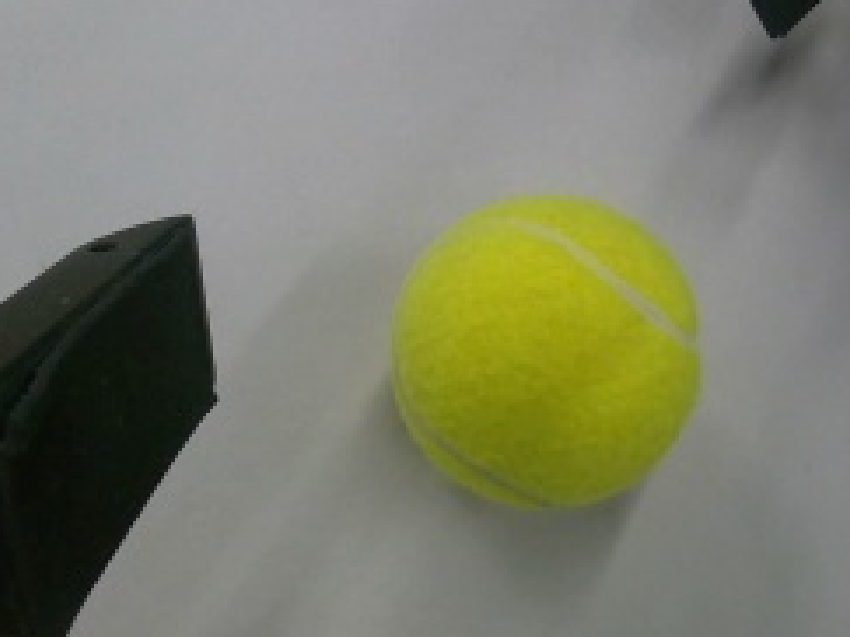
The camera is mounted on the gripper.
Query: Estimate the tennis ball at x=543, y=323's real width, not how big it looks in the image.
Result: It measures about 5.9cm.
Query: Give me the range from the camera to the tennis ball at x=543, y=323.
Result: Estimated at 13.6cm.
